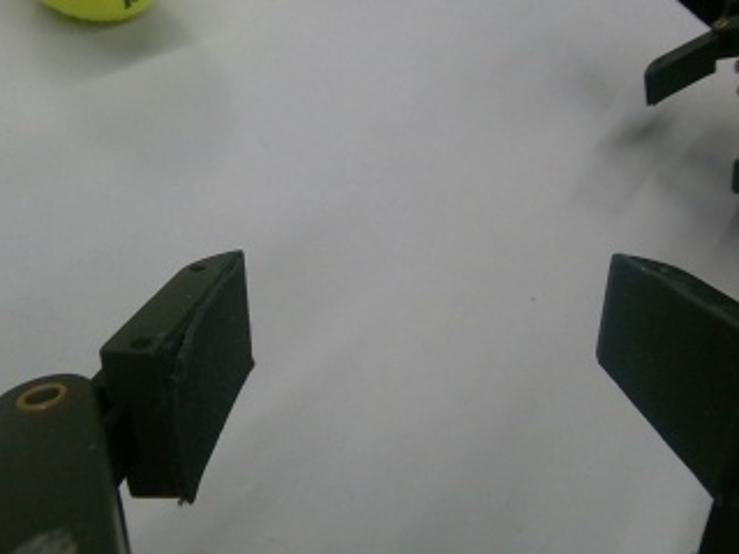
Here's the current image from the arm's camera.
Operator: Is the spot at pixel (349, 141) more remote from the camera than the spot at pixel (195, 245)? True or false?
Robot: true
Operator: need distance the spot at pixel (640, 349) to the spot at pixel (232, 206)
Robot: approximately 15.8 centimeters
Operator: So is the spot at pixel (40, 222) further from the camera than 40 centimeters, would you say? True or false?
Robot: false
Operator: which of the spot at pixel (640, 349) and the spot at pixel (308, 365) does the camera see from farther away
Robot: the spot at pixel (308, 365)
